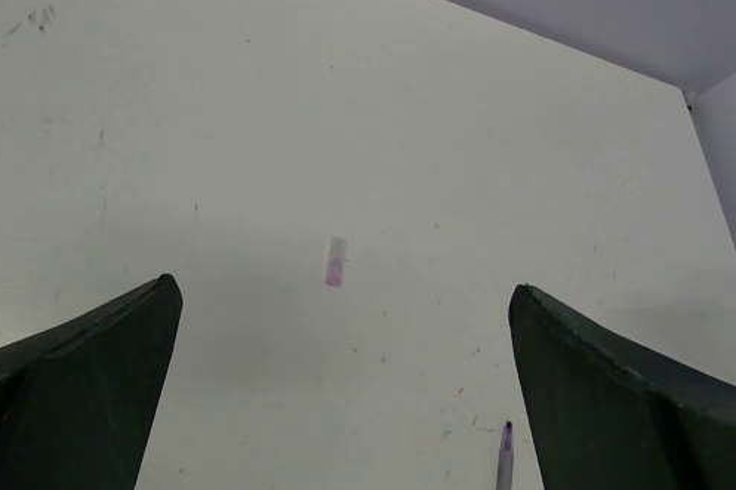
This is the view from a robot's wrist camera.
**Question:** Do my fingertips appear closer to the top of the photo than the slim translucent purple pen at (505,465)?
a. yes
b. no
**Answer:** a.

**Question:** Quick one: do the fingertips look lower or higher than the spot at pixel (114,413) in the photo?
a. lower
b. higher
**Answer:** b.

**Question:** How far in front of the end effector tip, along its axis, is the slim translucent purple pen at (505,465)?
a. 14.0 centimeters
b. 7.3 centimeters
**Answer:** b.

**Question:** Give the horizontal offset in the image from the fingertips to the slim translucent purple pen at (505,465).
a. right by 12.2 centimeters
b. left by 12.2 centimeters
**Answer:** a.

